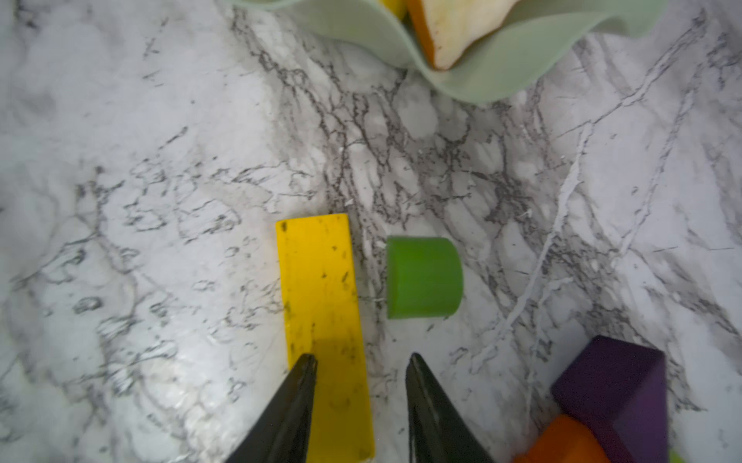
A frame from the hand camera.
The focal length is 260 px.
Input: With respect to the gripper, is the green stub at [424, 276] located on the left or on the right?
Output: Right
Input: camera image wise should i go up or down to be aiming at the purple triangle at [615, 381]
Output: Down
Input: Up-down offset from the TCP line to the yellow bar at [321, 305], per the wrist camera?
Output: Up by 0.015 m
Input: What movement along the gripper's own three axes takes its tips to the orange block at [563, 440]?
Output: Right by 0.092 m, then down by 0.049 m, then forward by 0.004 m
Input: Measure the sideways offset of the yellow bar at [321, 305] from the jaws.
Output: Left by 0.017 m
Input: If the gripper were to line up with the purple triangle at [615, 381], would it shift left or right?
Output: Right
Input: How much more must the gripper move forward for its fingers to be level with the yellow bar at [321, 305]?
Output: 0.016 m
Input: Do the fingers need to come up or go down in the wrist cam's view to aim at the green stub at [424, 276]?
Output: Up
